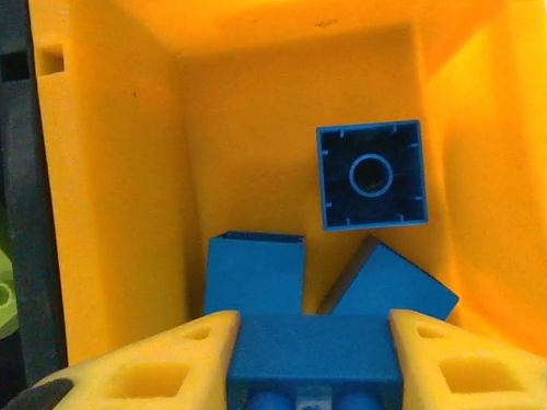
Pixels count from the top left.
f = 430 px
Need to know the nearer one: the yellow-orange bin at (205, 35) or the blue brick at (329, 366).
the blue brick
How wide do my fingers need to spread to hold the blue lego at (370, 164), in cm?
~3.1 centimetres
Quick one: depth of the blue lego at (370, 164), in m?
~0.139 metres
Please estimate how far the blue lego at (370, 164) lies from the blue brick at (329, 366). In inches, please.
~3.0 inches
